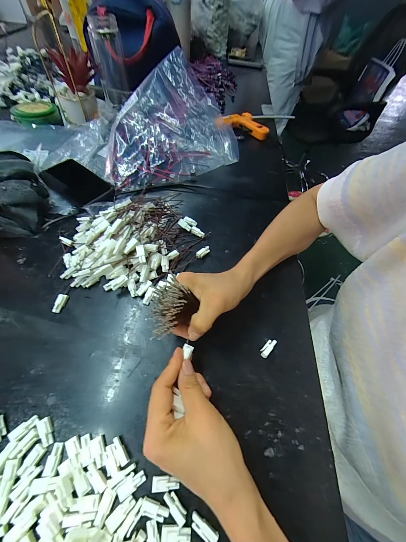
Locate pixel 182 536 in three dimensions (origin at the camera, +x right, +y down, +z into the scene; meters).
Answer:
(-0.017, 0.227, 0.185)

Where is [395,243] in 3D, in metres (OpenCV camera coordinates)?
(0.191, -0.028, 0.215)

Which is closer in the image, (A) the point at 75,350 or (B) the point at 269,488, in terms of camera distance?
(B) the point at 269,488

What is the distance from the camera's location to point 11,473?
198 millimetres

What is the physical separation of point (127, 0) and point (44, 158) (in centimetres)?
44.4

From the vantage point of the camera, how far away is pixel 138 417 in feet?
0.77

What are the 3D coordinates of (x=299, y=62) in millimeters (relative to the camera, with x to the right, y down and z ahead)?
(484, -1039, 1080)

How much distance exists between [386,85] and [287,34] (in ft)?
1.87

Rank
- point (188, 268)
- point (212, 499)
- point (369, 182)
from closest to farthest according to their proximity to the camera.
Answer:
point (212, 499), point (369, 182), point (188, 268)

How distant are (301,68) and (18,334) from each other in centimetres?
156.4

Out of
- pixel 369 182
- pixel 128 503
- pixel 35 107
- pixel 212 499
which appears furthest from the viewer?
pixel 35 107

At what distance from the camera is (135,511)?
19.1 centimetres

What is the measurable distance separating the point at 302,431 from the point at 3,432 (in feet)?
1.01

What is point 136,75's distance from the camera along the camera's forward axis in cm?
57.3

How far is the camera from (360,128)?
1305 mm

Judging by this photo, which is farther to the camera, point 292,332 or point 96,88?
point 96,88

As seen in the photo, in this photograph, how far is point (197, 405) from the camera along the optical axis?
0.637 ft

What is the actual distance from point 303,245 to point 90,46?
680 millimetres

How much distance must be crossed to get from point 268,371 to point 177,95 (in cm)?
49.5

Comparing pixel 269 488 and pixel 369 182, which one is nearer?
pixel 269 488

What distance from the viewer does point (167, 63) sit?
15.35 inches

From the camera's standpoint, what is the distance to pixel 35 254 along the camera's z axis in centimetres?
34.3

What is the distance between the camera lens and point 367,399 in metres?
0.23
